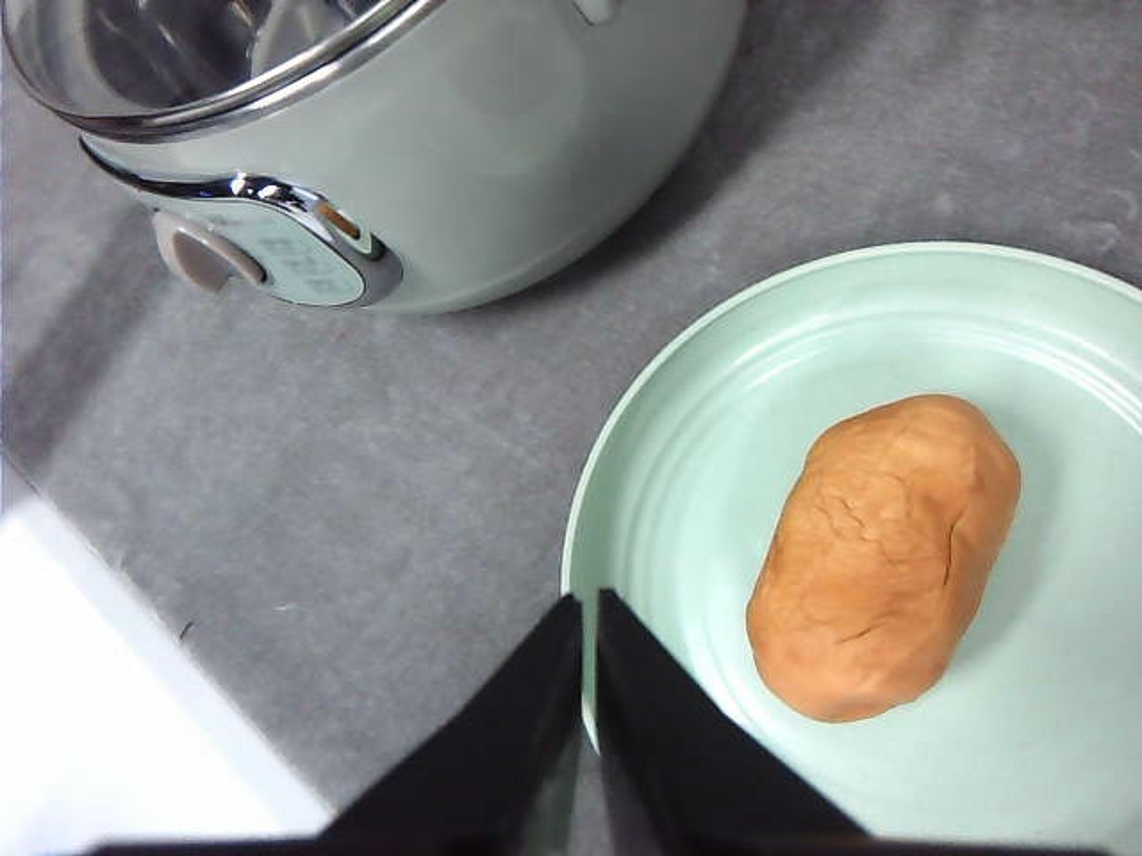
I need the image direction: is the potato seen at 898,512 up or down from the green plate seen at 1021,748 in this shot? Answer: up
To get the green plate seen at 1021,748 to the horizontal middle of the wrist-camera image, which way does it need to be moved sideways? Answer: left
